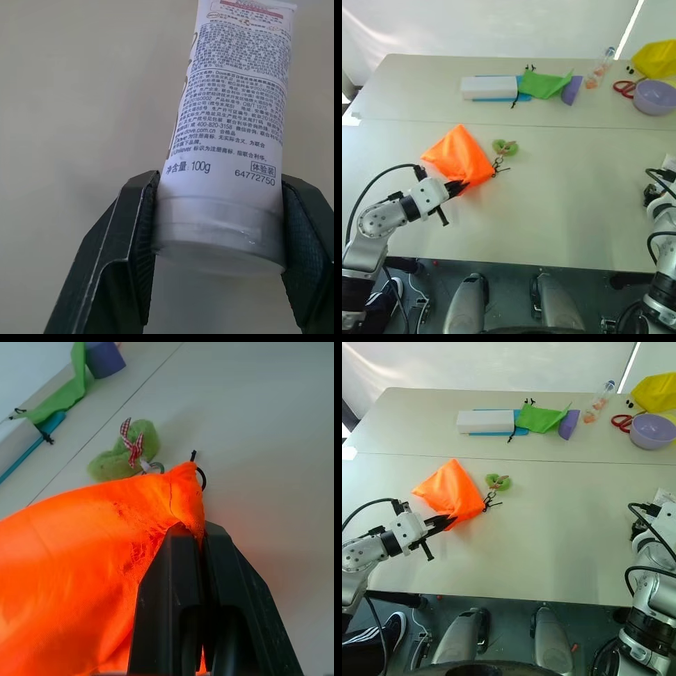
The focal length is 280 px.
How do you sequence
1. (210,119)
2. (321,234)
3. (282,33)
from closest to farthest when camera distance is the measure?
1. (321,234)
2. (210,119)
3. (282,33)

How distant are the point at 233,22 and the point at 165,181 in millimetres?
74

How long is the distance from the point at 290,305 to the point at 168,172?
5.0cm

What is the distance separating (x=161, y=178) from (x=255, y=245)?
0.114 feet

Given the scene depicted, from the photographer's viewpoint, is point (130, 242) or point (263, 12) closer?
point (130, 242)

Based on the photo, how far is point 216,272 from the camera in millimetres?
84

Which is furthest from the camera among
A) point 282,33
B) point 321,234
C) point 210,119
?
point 282,33

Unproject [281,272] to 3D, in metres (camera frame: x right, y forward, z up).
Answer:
(0.032, 0.075, -0.030)

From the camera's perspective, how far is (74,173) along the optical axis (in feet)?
0.378

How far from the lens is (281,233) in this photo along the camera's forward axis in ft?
0.238

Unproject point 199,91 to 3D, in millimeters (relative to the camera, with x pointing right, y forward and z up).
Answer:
(11, 95, 26)

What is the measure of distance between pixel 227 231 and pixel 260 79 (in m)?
0.059

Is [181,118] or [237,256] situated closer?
[237,256]

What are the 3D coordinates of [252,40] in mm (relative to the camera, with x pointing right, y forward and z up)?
(34, 106, 50)

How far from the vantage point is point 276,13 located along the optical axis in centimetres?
11.6

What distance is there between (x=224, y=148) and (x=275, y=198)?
0.020m

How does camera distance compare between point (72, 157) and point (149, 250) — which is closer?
point (149, 250)

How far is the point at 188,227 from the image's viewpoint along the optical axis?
0.231 feet

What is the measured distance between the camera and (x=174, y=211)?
7.5 cm

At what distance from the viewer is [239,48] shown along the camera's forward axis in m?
0.103

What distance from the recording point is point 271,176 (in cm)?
7.7

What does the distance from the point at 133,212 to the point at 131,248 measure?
1.1cm

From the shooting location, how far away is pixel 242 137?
0.082 m
